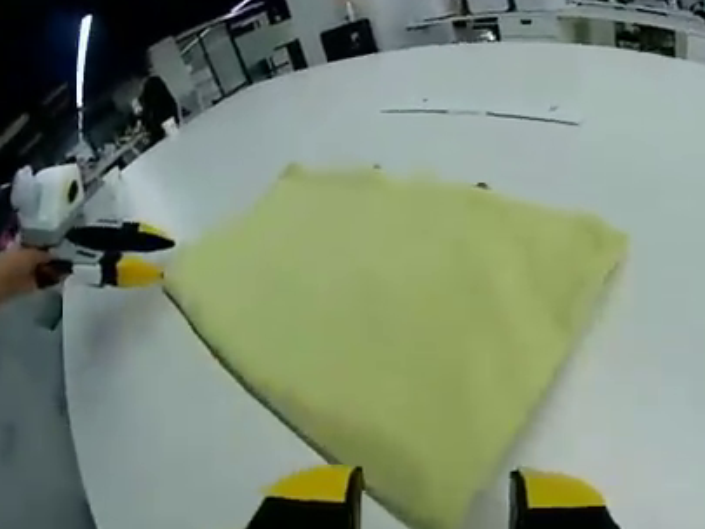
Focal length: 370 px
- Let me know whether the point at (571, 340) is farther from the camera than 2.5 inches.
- Yes.
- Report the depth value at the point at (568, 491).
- Close to 2.8 inches.
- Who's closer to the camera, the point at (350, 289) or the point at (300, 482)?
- The point at (300, 482) is closest.
